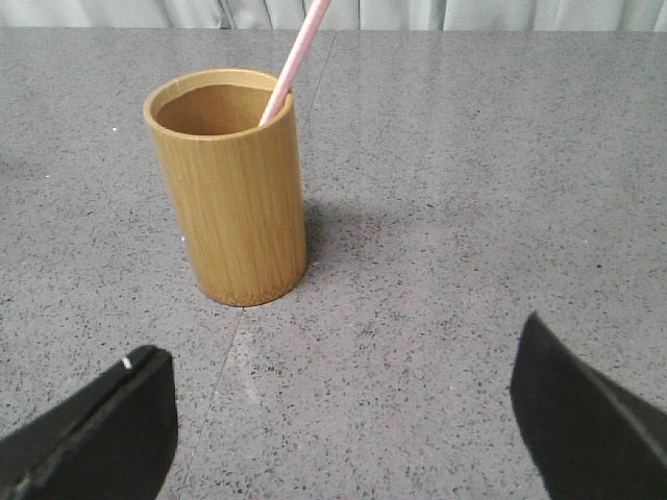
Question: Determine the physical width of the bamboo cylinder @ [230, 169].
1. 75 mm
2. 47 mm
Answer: 1. 75 mm

